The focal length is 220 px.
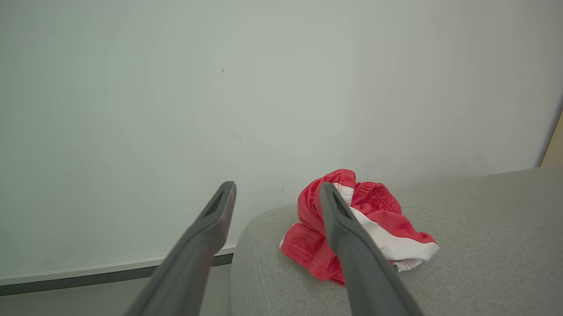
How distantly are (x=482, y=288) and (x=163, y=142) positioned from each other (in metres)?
0.637

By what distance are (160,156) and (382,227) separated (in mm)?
540

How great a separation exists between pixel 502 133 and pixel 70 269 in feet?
5.206

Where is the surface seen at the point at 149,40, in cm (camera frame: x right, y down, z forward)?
(-28.8, -29.9, 45.7)

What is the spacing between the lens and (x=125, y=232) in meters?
0.599

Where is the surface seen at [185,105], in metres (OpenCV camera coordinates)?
(-0.234, -0.172, 0.522)

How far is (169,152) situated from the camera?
21.74 inches

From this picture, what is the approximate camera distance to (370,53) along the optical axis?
581mm

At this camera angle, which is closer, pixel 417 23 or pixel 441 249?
pixel 441 249

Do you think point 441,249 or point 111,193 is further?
point 111,193

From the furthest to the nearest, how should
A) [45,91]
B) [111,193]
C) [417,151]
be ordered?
[417,151] > [111,193] > [45,91]

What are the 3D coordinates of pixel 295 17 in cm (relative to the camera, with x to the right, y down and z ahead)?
(3.5, -38.2, 50.8)

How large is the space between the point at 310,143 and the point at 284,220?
1.076 feet

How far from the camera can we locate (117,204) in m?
0.566

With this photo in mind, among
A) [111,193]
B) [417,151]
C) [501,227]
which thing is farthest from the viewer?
[417,151]

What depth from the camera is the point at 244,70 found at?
20.66 inches

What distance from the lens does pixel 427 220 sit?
1.061 ft

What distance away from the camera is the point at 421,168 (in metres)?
0.778

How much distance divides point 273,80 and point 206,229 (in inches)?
21.29

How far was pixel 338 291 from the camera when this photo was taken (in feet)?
0.756

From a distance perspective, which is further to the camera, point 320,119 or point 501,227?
point 320,119

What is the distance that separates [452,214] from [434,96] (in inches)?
20.45

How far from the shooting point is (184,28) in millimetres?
464
